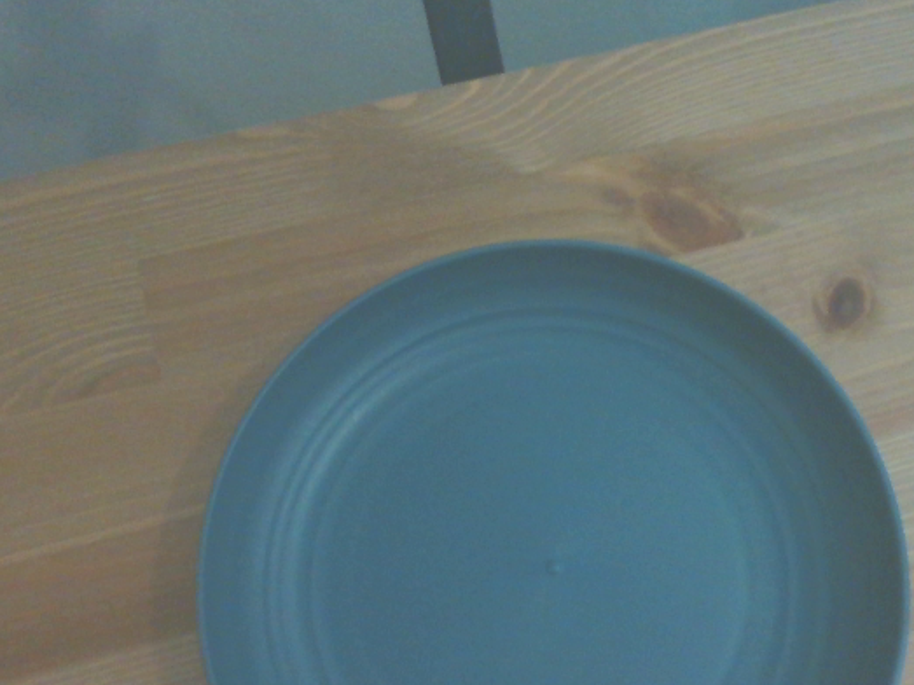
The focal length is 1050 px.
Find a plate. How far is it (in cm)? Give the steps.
Position in the image: (551, 553)
Opposite edges: (201, 538), (904, 538)
Size in the image = 904 − 201 = 703 px
Physical size ≈ 19.9 cm
Depth = focal length × physical size / size in the image = 1050 × 19.9 / 703 = 29.7 cm
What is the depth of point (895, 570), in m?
0.305
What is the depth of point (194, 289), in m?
0.351
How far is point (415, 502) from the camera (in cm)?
32.3
